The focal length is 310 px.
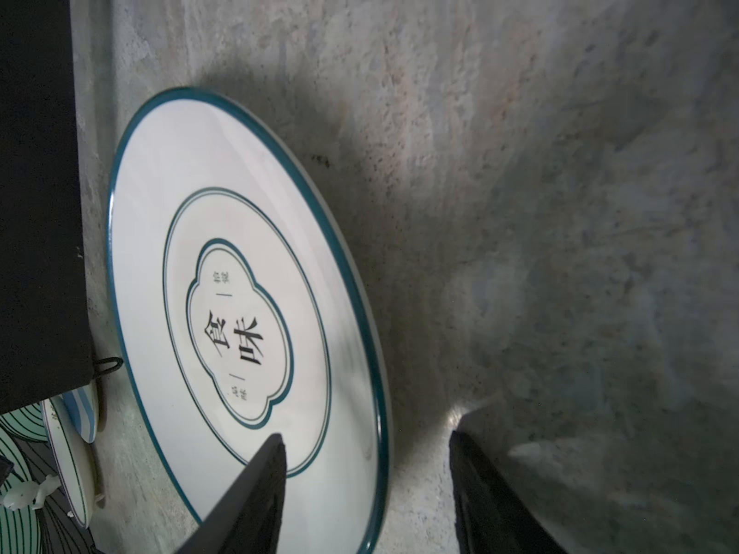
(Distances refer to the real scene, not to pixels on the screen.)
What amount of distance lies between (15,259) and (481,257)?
259 millimetres

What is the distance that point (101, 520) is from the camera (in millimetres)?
483

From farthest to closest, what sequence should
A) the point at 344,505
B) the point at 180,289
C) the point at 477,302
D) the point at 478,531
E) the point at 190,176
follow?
the point at 180,289
the point at 190,176
the point at 344,505
the point at 477,302
the point at 478,531

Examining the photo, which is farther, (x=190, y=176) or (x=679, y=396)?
(x=190, y=176)

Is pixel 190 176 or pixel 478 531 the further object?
pixel 190 176

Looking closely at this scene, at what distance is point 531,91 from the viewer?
0.230 feet

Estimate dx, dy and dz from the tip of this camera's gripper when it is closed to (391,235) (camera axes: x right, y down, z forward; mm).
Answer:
(9, -61, 2)

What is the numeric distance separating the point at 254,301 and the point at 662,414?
133mm

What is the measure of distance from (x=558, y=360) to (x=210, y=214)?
14.1 cm

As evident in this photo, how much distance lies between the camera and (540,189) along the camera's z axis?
0.238ft

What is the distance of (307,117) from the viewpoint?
10.8cm

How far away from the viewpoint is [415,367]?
3.97 inches

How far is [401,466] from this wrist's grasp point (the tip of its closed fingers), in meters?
0.025

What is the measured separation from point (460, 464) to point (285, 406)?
0.080m

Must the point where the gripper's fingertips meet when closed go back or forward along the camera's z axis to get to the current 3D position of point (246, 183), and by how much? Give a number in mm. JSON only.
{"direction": "forward", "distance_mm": 22}

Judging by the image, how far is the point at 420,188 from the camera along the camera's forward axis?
8.9 cm

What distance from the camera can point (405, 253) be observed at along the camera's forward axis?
0.313 feet

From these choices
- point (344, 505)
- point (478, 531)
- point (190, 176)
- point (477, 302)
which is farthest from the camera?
point (190, 176)

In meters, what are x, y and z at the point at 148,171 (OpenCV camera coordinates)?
(-0.105, -0.047, 0.146)

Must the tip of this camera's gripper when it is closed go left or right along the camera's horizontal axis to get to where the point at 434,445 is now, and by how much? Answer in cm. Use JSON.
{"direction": "right", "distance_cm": 2.3}

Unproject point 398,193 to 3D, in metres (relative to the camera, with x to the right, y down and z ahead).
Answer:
(0.009, -0.023, 0.093)

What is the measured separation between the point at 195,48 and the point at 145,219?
8.3cm

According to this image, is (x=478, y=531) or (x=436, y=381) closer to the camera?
(x=478, y=531)

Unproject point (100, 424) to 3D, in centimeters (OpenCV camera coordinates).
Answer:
(-32.8, 16.8, 37.9)

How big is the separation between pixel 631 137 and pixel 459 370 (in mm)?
65

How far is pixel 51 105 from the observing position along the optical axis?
0.548 ft

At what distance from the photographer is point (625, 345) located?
0.069 m
